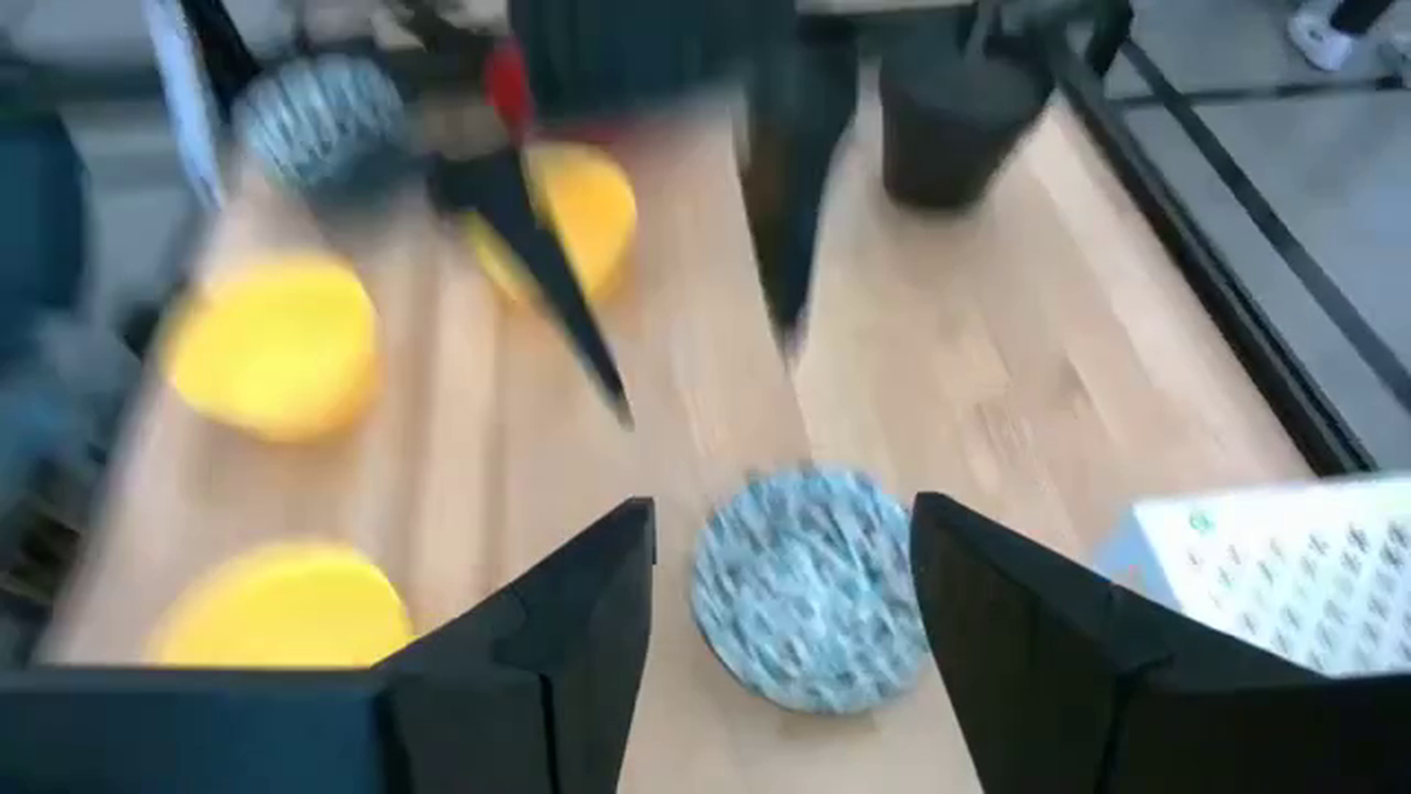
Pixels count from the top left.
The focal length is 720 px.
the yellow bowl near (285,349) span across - 4.8 inches
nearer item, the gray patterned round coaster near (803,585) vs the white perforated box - the white perforated box
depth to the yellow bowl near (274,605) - 14.3 inches
